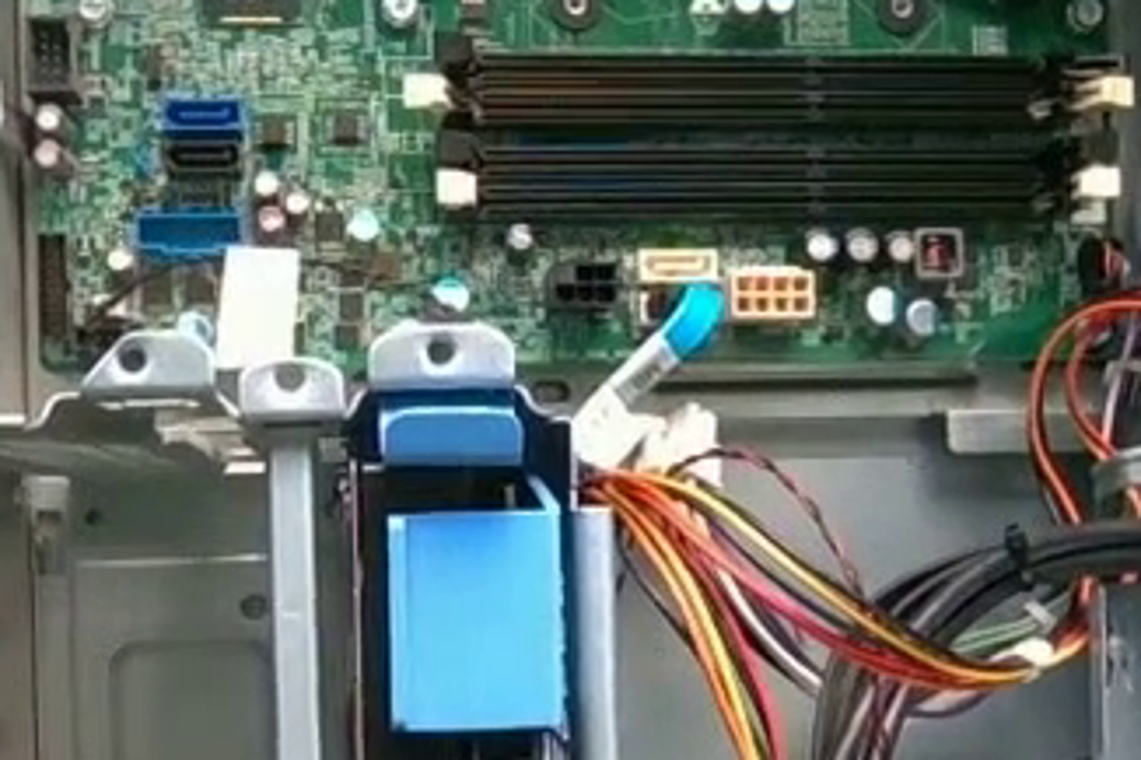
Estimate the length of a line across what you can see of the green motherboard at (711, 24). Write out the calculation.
Actual span ≈ 24.5 cm
Edge pixels: (26, 24), (1107, 24)
Apparent span = 1107 - 26 = 1081 px
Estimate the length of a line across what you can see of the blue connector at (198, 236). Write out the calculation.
Actual span ≈ 2.3 cm
Edge pixels: (134, 236), (239, 236)
Apparent span = 239 - 134 = 105 px
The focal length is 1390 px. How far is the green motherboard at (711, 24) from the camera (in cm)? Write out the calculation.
Distance = focal length · actual span / apparent span = 1390 · 24.5 / 1081 = 31.5 cm
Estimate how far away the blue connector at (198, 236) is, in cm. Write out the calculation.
Distance = focal length · actual span / apparent span = 1390 · 2.3 / 105 = 30.4 cm
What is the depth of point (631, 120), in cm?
30.6
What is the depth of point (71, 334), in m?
0.302
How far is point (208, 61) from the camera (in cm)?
30.5
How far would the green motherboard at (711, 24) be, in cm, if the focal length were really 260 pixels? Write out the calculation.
Distance = focal length · actual span / apparent span = 260 · 24.5 / 1081 = 5.9 cm
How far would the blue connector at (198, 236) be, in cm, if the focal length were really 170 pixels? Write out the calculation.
Distance = focal length · actual span / apparent span = 170 · 2.3 / 105 = 3.7 cm
